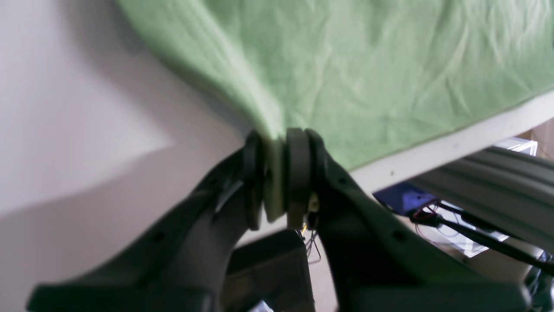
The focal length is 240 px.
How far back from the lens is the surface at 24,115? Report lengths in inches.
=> 3.3 inches or so.
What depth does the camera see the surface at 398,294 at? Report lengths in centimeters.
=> It's 4.1 centimeters away.
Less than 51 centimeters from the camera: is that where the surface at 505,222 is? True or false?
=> true
